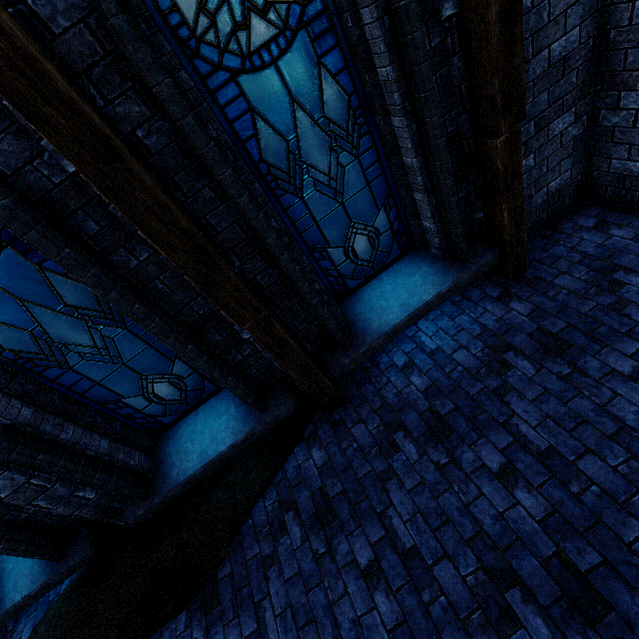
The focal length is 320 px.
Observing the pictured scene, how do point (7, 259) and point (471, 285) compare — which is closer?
point (7, 259)

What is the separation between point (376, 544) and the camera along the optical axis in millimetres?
2988

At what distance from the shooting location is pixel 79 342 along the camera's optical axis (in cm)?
322

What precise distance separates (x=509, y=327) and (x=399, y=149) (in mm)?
2355

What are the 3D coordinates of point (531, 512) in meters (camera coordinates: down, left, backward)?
(1.59, -1.75, -2.63)

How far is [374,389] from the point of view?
4.02 meters

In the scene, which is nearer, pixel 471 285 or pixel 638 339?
pixel 638 339

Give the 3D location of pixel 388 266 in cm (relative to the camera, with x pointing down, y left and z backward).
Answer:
(-71, -92, -425)

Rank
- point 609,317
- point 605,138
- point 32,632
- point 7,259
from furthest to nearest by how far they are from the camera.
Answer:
point 32,632
point 605,138
point 609,317
point 7,259

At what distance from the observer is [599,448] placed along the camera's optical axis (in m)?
2.69

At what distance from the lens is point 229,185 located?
7.75 ft

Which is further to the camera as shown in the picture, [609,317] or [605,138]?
[605,138]

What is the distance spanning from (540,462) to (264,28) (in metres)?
4.27

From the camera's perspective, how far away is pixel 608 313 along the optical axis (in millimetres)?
3322

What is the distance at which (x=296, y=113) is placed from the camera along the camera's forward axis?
288 centimetres

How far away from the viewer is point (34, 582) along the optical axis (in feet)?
12.5

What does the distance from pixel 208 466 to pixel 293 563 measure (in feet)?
4.56

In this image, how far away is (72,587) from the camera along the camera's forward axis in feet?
13.2

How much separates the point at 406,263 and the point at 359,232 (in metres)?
0.82

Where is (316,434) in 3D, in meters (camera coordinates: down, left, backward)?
(1.45, 0.04, -4.01)

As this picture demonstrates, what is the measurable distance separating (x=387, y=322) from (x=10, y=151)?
11.4 ft

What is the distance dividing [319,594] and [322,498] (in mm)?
793

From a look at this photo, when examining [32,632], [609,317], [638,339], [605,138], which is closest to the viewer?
[638,339]
